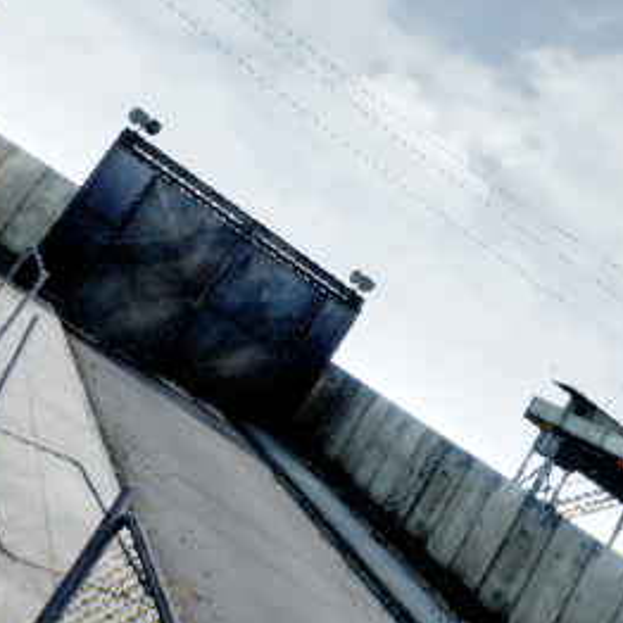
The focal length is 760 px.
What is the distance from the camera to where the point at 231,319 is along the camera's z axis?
28.0 meters

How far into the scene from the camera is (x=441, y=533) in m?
22.0

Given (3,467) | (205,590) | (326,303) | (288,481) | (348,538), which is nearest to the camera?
(3,467)

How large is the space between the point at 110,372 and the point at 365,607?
10.00 metres

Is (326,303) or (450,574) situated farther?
(326,303)

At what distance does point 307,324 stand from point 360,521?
7.84 meters

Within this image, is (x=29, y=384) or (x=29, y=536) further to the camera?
(x=29, y=384)

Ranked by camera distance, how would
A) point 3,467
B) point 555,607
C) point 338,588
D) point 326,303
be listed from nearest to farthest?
1. point 3,467
2. point 338,588
3. point 555,607
4. point 326,303

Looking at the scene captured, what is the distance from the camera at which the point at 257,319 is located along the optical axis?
93.0ft

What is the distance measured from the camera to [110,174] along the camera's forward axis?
82.6 ft

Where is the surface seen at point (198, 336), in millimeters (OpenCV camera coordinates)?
(-3927, 675, 27660)

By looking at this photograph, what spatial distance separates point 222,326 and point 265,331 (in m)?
1.64

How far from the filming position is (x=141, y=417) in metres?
19.4

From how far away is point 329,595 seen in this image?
1540 cm

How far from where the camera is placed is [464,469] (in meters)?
22.5

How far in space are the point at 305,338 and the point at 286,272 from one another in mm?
2649

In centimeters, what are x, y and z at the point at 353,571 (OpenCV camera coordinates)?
(101, 570, 1842)

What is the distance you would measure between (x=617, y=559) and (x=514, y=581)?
110 inches

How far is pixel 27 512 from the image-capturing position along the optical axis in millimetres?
9681

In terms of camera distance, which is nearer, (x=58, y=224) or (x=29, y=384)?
(x=29, y=384)

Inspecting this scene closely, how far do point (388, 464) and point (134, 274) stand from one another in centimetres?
1051

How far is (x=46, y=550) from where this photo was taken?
9092 mm

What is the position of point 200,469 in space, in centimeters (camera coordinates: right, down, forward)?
(-246, 342, 1829)
